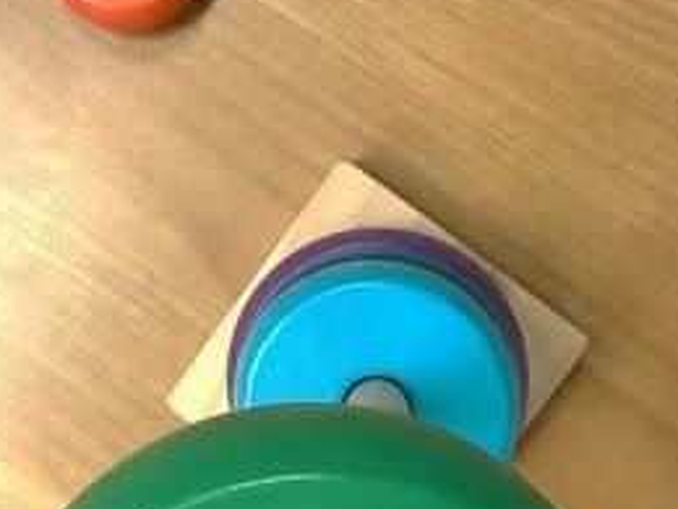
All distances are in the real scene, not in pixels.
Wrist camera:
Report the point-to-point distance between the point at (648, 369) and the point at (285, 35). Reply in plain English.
The distance from the point at (648, 369) to the point at (285, 35) is 142 mm.
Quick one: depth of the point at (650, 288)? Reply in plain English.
In this image, the depth of the point at (650, 288) is roughly 294 mm.
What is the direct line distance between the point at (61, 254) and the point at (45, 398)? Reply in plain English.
The vector from the point at (61, 254) to the point at (45, 398) has a length of 43 mm.
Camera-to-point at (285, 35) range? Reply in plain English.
The point at (285, 35) is at a depth of 293 mm.
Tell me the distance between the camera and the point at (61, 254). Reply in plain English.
The z-distance from the camera to the point at (61, 254) is 296 mm.
